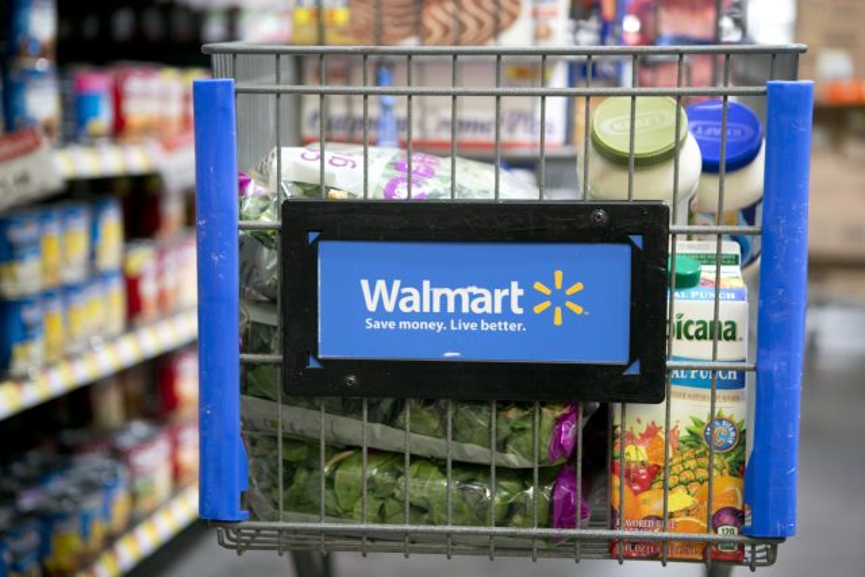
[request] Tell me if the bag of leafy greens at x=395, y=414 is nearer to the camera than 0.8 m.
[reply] nope
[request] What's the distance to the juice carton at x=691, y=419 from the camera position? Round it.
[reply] 1.3 m
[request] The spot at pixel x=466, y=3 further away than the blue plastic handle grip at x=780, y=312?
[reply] yep
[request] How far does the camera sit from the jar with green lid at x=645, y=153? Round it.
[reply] 1.3 m
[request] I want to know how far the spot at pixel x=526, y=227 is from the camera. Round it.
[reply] 1.3 m
